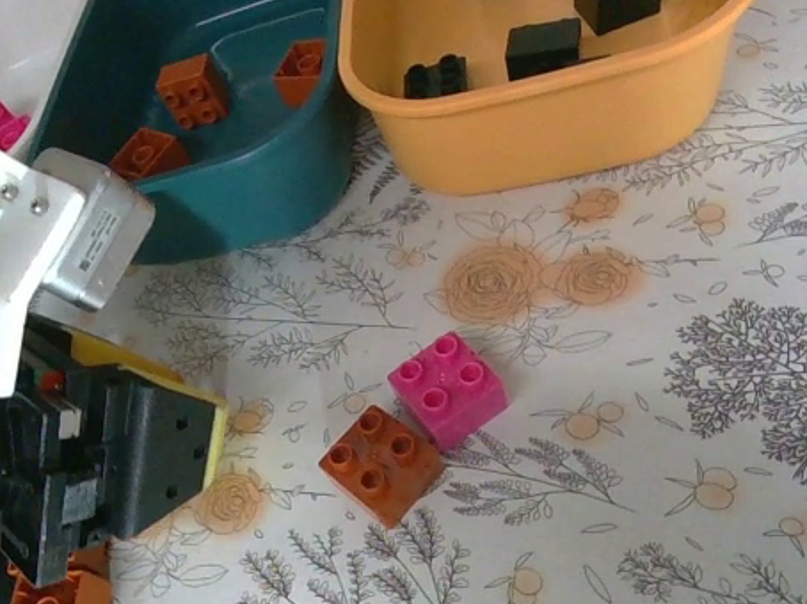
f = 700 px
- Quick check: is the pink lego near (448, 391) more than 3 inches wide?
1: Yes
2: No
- 2
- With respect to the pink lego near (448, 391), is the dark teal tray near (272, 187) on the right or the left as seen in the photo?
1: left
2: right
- 1
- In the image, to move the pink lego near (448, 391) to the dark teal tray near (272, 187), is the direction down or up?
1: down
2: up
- 2
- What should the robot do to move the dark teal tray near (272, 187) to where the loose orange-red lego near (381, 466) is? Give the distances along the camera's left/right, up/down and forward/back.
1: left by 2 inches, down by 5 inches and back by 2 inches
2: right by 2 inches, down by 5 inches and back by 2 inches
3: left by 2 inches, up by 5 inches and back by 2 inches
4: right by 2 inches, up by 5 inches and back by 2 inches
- 2
